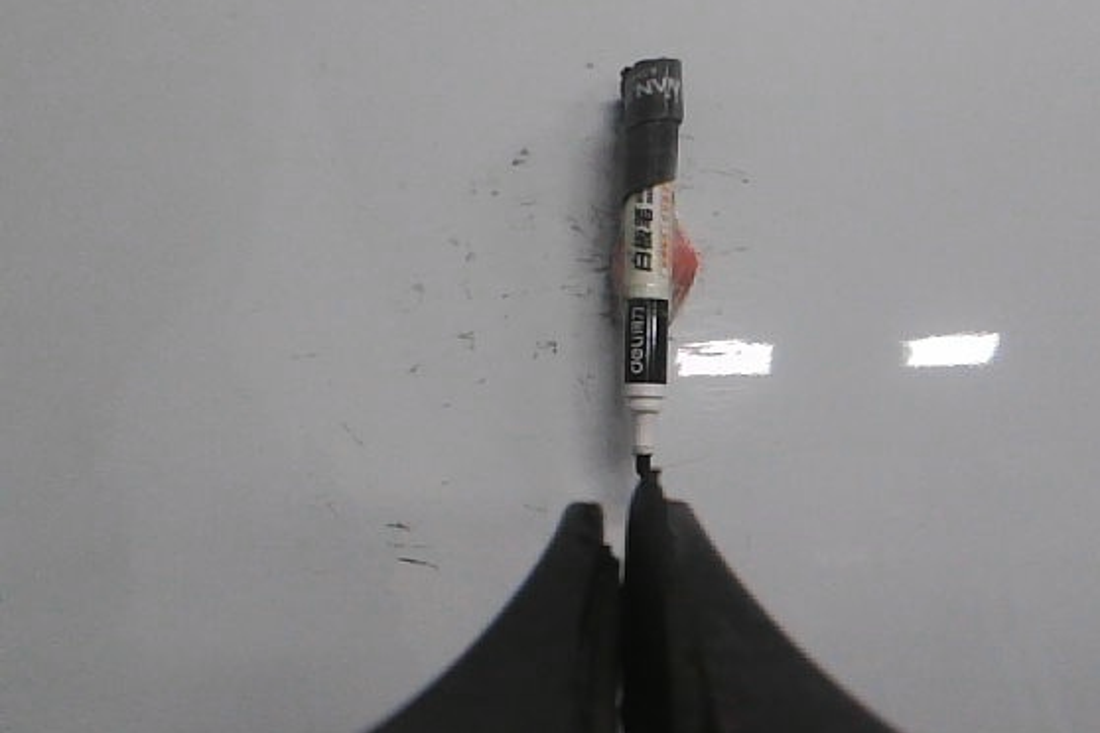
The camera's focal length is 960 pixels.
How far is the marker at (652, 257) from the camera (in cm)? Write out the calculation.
Actual size: about 13.1 cm
Opposite edges: (652, 60), (652, 454)
Apparent size = 454 - 60 = 394 px
Distance from the camera = focal length * actual size / apparent size = 960 * 13.1 / 394 = 31.9 cm
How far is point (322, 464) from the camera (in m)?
0.337
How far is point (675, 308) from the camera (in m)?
0.341
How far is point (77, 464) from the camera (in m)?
0.340
